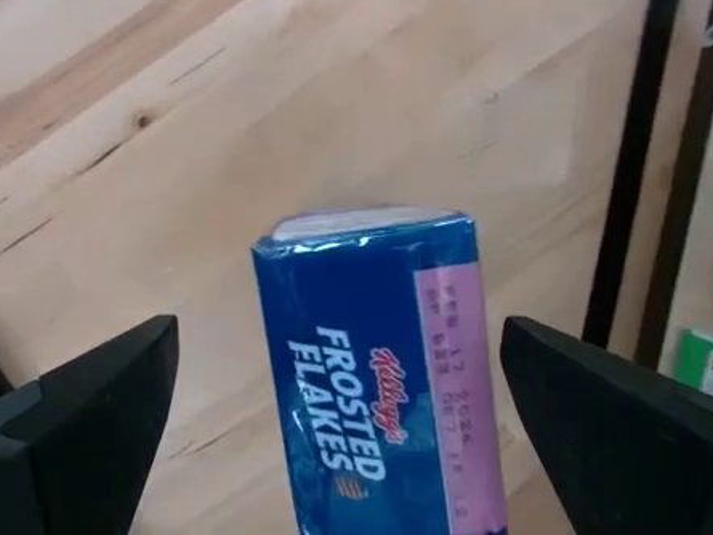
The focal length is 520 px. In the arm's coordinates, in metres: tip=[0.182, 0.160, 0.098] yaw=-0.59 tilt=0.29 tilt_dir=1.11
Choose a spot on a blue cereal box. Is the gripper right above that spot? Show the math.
Blue cereal box: at (369, 273)
Going straight down, the gripper lands at: (348, 341)
Gap right in the picture ~ 0.003 m
Gap up in the picture ~ 0.015 m
Picture right, in the arm's axes = (cos(yaw), sin(yaw)) = (cos(-0.59), sin(-0.59)) = (0.831, -0.556)
Picture up, in the arm's axes = (-sin(yaw), cos(yaw)) = (0.556, 0.831)
Move = gap right * picture right + gap up * picture up = 0.003 * (0.831, -0.556) + 0.015 * (0.556, 0.831) = (0.011, 0.011) m
Goal = tip + move = (0.182, 0.160) + (0.011, 0.011) = (0.193, 0.171) m
Length of the move = sqrt(0.011**2 + 0.011**2) = 0.016 m
Lined up (within 0.02 m)? 0.016 < 0.02, so yes
